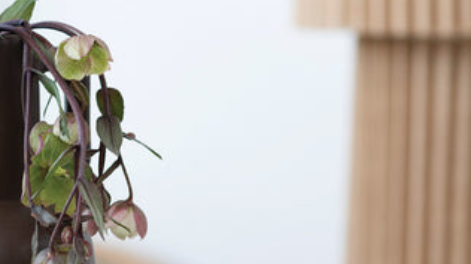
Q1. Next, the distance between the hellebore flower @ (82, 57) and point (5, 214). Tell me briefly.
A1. Roughly 11.7 centimetres in a straight line.

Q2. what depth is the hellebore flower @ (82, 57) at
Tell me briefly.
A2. Looks like 117.3 centimetres.

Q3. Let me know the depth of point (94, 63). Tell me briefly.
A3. Close to 117.9 centimetres.

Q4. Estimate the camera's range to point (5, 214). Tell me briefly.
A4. Estimated at 123.2 centimetres.

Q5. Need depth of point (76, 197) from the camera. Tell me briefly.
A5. It's roughly 119.7 centimetres from the lens.

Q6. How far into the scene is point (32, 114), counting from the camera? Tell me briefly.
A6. 125.4 centimetres or so.

